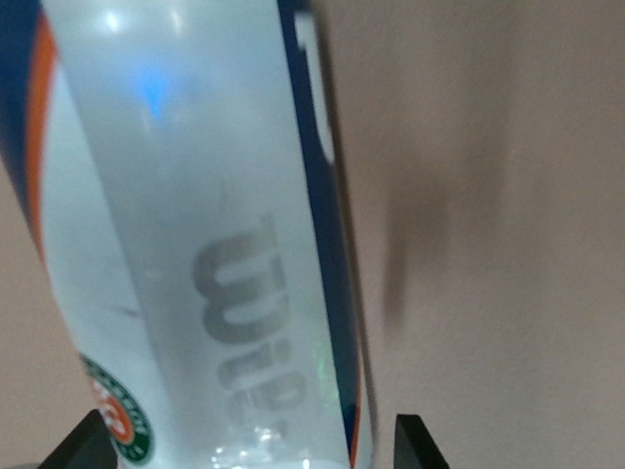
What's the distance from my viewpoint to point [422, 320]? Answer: Maybe 6.9 inches.
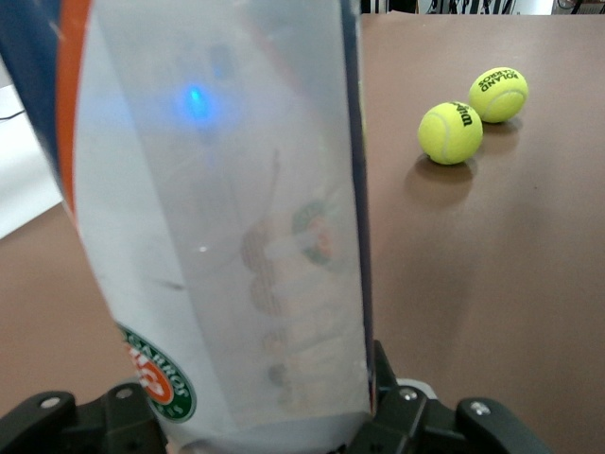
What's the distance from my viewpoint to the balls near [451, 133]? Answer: Maybe 14.7 inches.
